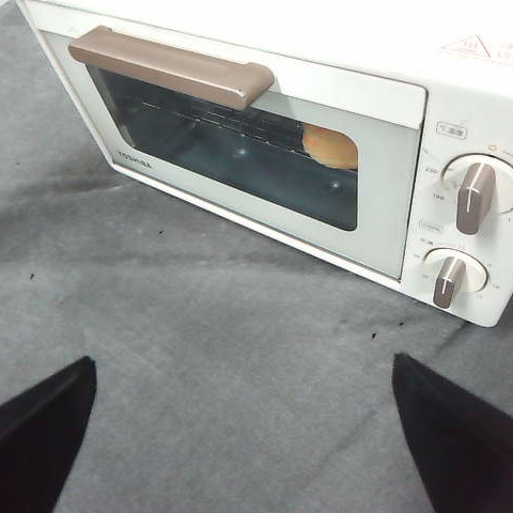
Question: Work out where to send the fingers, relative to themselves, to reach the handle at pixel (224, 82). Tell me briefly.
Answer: The fingertips need to go 10mm to the left, 65mm up and 160mm forward.

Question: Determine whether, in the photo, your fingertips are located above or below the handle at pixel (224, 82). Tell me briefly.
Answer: In the photo, the fingertips are below the handle at pixel (224, 82).

